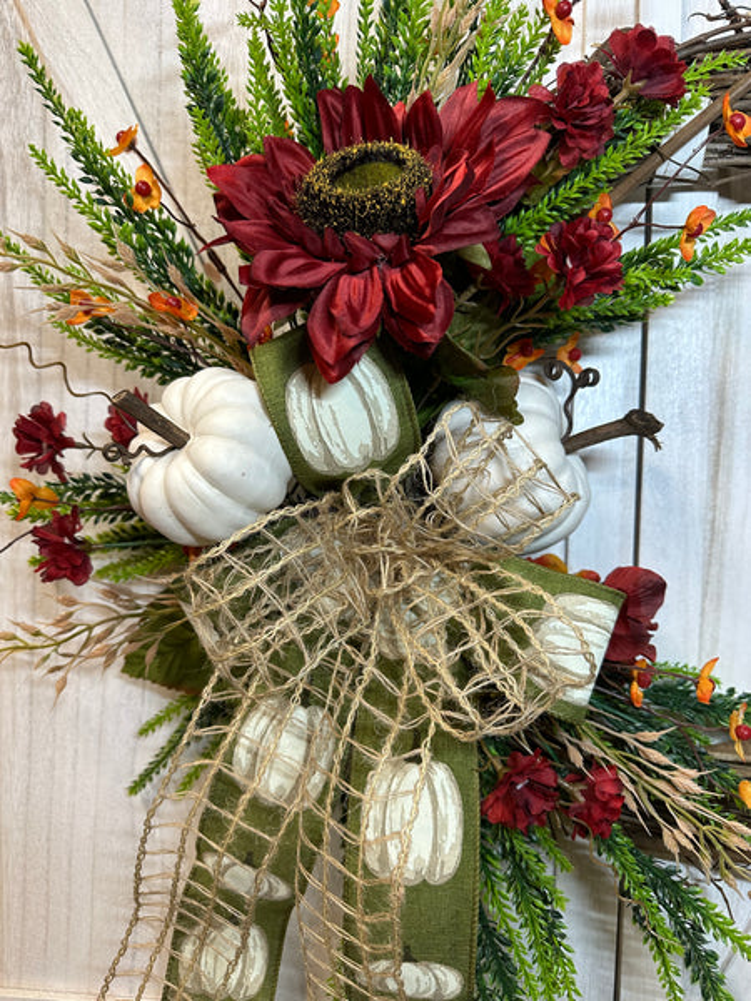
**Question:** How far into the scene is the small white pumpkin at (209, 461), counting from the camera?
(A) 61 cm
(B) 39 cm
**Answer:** A

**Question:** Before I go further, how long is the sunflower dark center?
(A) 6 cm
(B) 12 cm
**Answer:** A

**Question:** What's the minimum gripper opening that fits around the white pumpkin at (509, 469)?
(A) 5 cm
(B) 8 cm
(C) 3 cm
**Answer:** B

